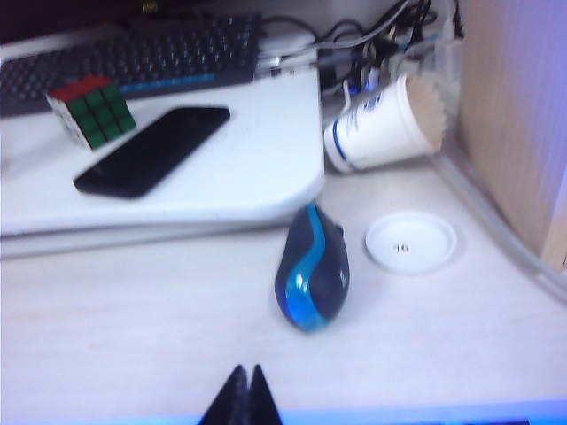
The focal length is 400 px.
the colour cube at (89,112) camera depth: 16.6 inches
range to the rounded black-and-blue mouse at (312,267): 9.8 inches
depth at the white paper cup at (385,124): 13.6 inches
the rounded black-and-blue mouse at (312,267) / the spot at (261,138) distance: 6.9 inches
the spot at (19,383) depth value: 11.3 inches
